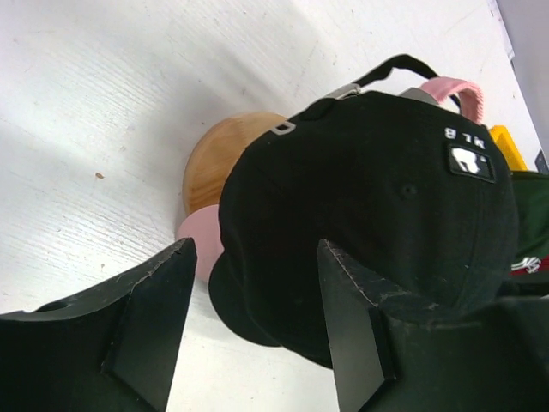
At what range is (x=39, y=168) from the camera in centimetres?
25.7

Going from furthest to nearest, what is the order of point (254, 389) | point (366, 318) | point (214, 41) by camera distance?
point (254, 389)
point (214, 41)
point (366, 318)

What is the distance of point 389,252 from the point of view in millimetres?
143

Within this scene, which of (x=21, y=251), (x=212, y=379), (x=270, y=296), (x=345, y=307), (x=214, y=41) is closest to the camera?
(x=345, y=307)

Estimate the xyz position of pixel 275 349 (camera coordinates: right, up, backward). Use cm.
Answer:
(1.0, -18.6, -44.4)

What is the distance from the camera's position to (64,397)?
6.2 centimetres

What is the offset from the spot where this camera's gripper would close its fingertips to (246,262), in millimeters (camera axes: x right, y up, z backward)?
(-6, -11, -25)

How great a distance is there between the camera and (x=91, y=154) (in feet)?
0.90

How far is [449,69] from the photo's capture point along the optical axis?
1.622 ft

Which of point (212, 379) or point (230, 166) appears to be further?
point (212, 379)

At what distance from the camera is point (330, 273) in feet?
0.40

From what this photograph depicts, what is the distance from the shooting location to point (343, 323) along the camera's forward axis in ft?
0.33

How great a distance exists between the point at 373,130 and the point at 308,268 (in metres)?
0.07

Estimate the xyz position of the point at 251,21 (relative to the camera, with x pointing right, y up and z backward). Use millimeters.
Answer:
(-15, 177, -317)

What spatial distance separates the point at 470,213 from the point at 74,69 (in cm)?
28.1

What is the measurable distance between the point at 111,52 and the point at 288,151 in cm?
18.9

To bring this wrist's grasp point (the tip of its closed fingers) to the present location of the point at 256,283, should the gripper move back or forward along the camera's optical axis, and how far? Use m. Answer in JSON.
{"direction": "forward", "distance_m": 0.022}

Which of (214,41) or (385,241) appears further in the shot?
(214,41)

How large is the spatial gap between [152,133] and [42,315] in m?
0.25

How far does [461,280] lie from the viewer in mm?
146

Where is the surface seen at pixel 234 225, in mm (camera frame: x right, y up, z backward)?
(-18, -9, -179)

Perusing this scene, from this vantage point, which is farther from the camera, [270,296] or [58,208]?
[58,208]

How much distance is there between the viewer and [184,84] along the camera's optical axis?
299 mm

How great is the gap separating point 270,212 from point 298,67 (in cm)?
24.4

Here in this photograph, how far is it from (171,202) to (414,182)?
0.23 metres

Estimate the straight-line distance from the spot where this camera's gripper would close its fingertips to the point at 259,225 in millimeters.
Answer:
23

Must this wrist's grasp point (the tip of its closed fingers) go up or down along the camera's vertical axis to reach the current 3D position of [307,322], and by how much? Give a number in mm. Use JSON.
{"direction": "down", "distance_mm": 37}
